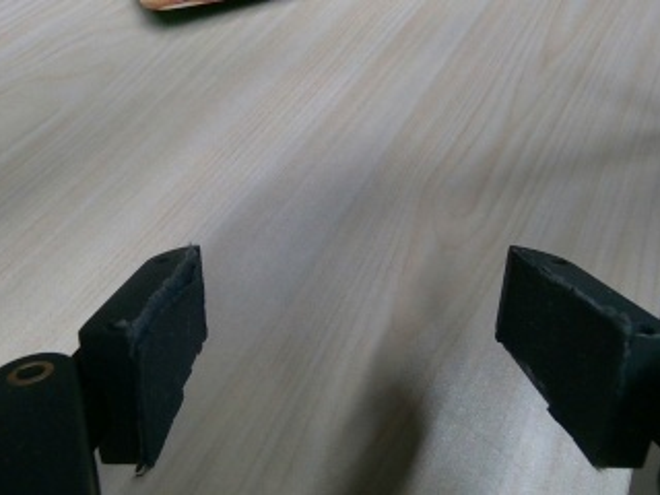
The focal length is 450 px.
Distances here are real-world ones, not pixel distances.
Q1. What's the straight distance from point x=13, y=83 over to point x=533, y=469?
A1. ~0.236 meters

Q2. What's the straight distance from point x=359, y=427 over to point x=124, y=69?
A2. ~0.174 meters

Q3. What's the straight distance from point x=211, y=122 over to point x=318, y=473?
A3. ~0.132 meters

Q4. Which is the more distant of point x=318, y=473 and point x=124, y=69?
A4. Point x=124, y=69 is farther.

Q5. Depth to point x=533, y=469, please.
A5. The camera is 0.120 meters from point x=533, y=469.

